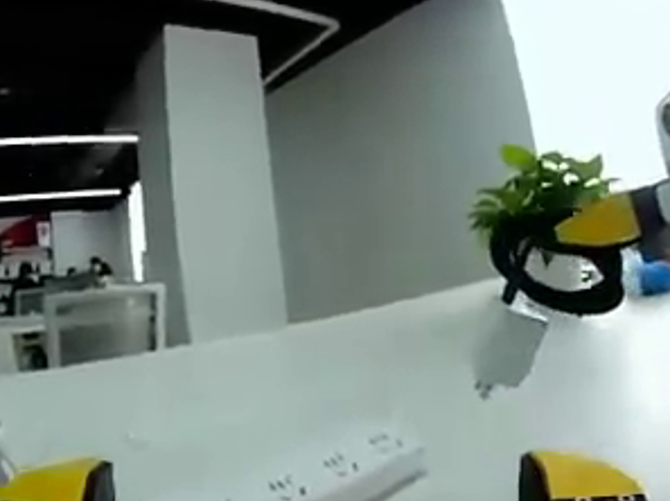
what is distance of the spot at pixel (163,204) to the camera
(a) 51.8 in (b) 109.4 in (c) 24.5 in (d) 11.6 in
(b)

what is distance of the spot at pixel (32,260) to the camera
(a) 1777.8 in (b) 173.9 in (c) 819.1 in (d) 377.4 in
(b)

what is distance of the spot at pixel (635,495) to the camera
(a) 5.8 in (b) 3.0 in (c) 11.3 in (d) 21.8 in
(b)

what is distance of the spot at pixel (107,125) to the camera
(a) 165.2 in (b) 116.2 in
(a)

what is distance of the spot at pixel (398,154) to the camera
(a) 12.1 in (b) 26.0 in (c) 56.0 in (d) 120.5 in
(d)

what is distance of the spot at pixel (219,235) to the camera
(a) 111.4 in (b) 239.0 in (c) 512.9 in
(a)

